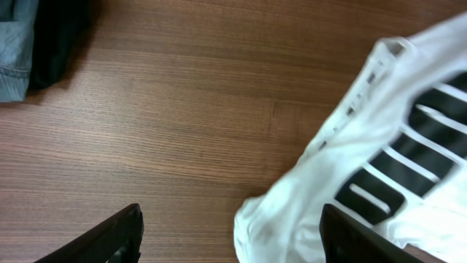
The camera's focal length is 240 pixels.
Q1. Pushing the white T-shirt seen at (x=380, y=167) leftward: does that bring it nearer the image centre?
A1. Yes.

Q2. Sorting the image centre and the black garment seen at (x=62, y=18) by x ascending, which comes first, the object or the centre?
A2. The object.

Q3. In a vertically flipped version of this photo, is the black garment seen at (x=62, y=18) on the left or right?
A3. Left.

